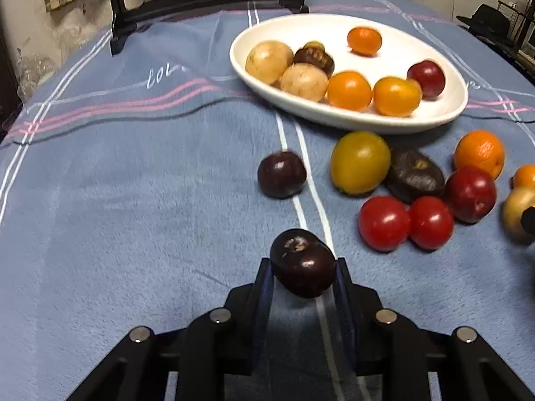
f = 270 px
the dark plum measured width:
3 centimetres
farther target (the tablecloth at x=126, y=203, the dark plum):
The tablecloth
